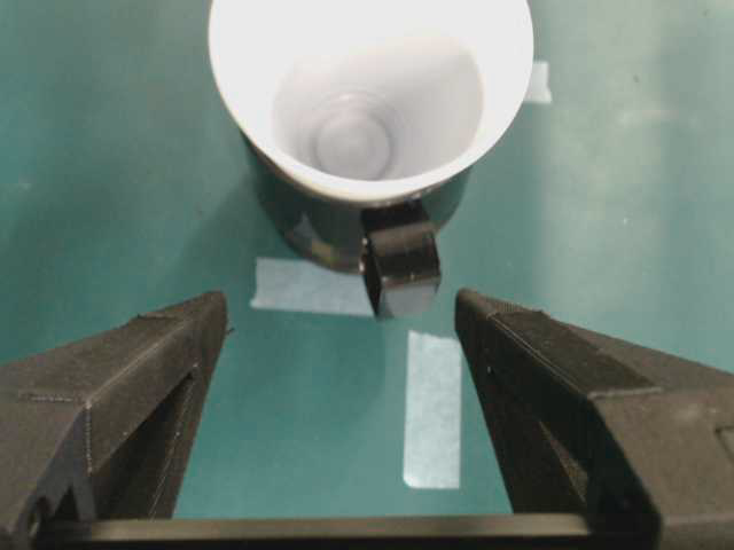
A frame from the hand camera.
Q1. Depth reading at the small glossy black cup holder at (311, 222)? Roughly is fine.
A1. Maybe 25 cm.

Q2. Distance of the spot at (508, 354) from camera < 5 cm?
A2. No

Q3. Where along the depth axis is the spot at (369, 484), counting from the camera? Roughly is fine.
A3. Maybe 23 cm.

